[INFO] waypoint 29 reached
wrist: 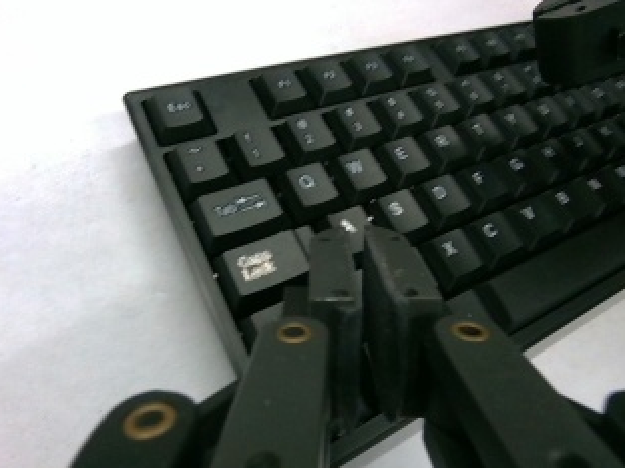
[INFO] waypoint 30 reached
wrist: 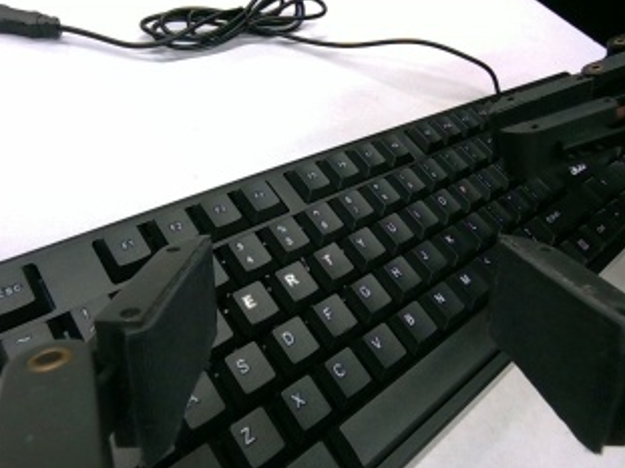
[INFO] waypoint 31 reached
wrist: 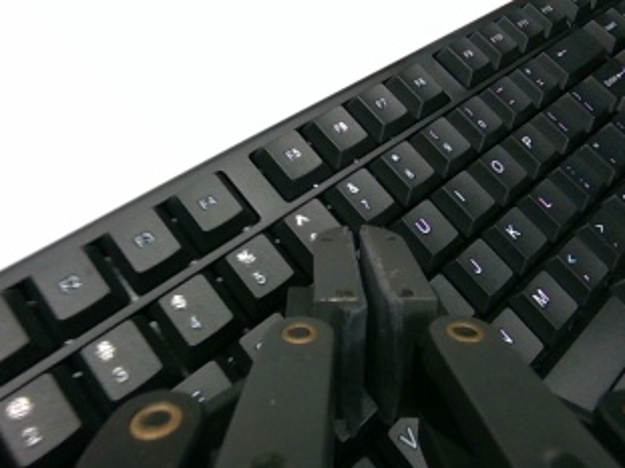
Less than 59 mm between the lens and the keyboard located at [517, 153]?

no

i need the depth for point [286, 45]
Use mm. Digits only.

181

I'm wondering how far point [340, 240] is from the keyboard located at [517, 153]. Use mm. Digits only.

87

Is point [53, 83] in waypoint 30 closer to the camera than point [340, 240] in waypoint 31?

no

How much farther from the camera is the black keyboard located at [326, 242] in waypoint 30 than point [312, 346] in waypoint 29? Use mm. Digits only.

120

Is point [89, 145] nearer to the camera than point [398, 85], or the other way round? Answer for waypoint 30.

point [89, 145]

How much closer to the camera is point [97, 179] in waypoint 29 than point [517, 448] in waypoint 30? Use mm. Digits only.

26

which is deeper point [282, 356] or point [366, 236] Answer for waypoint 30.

point [366, 236]

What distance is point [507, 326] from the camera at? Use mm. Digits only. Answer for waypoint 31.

118

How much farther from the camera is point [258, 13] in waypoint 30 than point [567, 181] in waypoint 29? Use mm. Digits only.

123

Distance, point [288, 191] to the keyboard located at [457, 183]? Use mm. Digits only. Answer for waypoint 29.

63

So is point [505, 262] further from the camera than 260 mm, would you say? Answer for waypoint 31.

no

